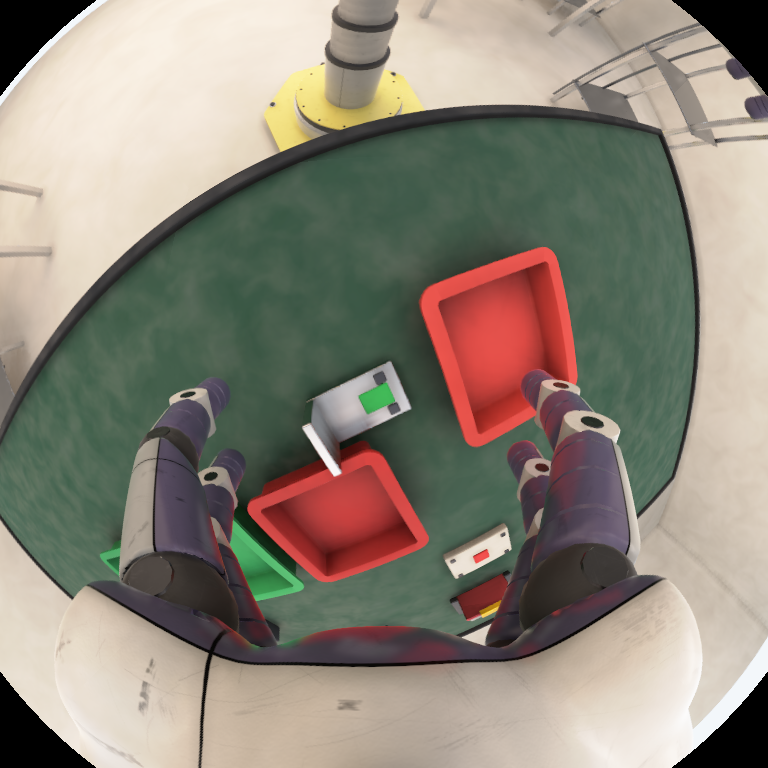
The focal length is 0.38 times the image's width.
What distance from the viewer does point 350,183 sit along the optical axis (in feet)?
0.649

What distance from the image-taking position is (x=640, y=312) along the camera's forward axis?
29.9 cm

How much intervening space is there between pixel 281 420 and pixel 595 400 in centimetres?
39.2

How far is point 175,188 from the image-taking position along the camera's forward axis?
699 millimetres

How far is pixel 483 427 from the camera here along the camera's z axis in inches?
10.04

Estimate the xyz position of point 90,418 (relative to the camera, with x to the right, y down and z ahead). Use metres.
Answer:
(-0.333, 0.039, 0.205)

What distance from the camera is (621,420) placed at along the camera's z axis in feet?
1.166

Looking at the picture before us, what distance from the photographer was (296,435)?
0.848ft

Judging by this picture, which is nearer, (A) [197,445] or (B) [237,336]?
(A) [197,445]

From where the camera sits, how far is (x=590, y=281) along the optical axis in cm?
26.7

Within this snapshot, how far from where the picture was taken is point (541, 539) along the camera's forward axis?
0.062 metres

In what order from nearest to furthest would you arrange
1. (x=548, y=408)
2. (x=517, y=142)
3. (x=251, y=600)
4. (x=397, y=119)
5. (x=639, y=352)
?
1. (x=251, y=600)
2. (x=548, y=408)
3. (x=397, y=119)
4. (x=517, y=142)
5. (x=639, y=352)

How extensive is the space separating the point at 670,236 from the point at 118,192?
1.689 m

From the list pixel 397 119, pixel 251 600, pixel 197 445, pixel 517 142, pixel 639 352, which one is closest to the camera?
pixel 251 600

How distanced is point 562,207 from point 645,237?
197 mm

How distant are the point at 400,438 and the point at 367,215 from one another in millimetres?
206

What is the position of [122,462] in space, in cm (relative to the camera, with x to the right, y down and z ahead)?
(-30.2, 9.1, 22.8)

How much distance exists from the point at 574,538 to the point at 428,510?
0.291 metres

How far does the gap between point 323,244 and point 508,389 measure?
0.226 meters

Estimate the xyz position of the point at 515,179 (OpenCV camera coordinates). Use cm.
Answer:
(13.1, -20.4, 21.7)

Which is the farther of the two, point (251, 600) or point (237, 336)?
point (237, 336)

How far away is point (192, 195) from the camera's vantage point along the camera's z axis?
0.728 meters

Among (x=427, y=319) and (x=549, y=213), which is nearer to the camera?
(x=427, y=319)
